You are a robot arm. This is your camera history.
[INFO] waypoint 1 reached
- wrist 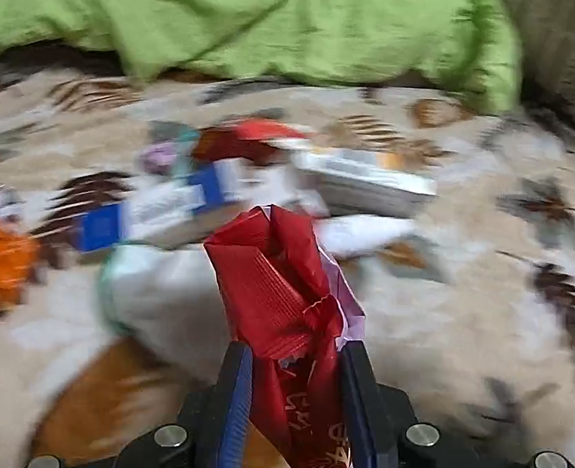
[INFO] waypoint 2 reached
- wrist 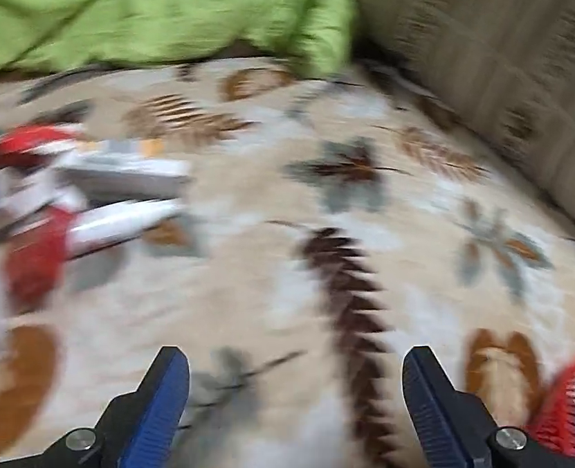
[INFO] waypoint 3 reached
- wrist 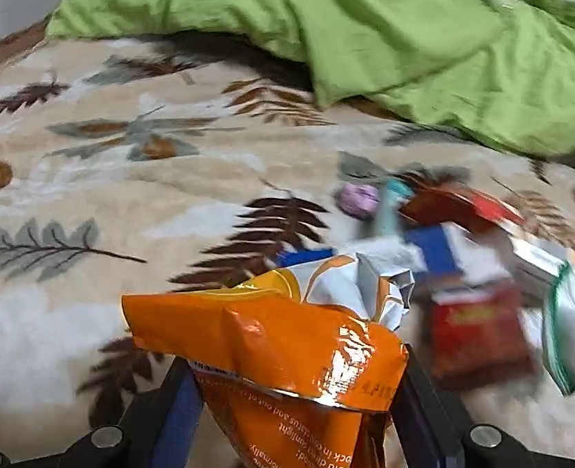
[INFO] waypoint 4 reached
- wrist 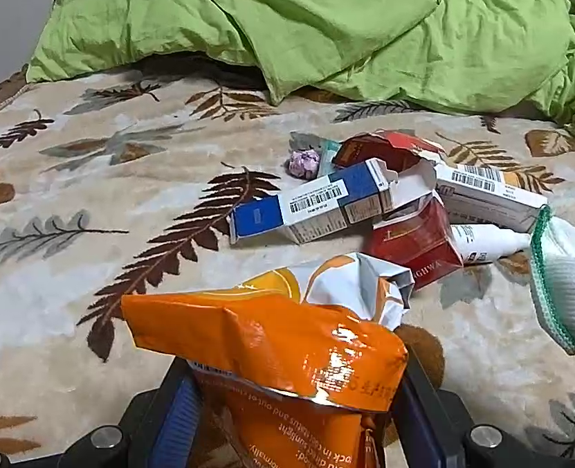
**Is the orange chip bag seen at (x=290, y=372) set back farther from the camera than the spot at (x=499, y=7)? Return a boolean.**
False

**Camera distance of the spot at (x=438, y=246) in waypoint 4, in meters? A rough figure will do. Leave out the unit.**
0.27

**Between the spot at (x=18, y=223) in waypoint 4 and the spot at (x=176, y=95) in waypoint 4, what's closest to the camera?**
spot at (x=18, y=223) in waypoint 4

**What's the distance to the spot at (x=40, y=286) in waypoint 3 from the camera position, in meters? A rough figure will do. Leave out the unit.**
0.21

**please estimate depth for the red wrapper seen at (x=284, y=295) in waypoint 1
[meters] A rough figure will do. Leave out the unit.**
0.12

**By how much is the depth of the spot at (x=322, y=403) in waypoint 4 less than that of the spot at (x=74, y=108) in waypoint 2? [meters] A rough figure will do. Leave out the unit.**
0.38

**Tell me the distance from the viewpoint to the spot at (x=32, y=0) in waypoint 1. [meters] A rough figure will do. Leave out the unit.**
0.42

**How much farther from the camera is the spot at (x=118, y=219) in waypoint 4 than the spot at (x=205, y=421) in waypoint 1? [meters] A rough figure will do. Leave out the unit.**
0.23

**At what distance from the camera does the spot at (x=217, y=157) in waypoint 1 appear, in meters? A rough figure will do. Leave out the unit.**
0.30

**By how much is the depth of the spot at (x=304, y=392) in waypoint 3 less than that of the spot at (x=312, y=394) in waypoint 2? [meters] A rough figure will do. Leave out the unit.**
0.17

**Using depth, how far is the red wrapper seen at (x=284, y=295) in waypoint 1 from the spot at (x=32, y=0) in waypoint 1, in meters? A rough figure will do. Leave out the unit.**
0.56

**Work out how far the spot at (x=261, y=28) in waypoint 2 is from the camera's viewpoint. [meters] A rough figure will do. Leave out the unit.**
0.72

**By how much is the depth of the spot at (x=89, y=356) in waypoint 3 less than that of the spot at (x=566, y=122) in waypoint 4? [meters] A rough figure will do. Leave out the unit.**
0.47

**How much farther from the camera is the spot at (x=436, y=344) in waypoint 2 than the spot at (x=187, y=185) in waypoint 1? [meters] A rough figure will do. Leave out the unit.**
0.04

